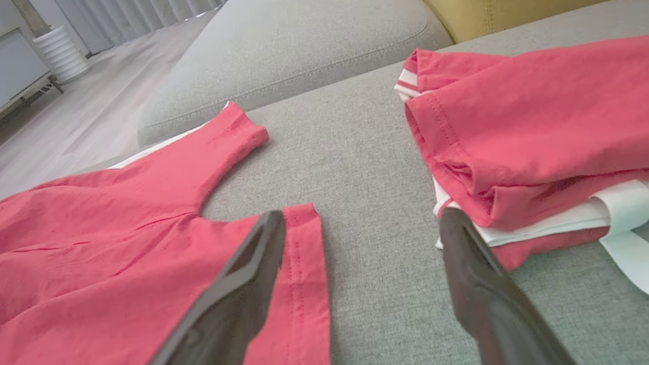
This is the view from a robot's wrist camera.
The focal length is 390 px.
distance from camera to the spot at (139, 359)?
19.3 cm
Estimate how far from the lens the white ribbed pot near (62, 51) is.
308.6 cm
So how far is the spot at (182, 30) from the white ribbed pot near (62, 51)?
89.9 cm
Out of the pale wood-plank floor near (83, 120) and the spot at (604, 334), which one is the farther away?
The pale wood-plank floor near (83, 120)
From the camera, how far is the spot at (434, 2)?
65.6 cm
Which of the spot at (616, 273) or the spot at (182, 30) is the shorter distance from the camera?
The spot at (616, 273)
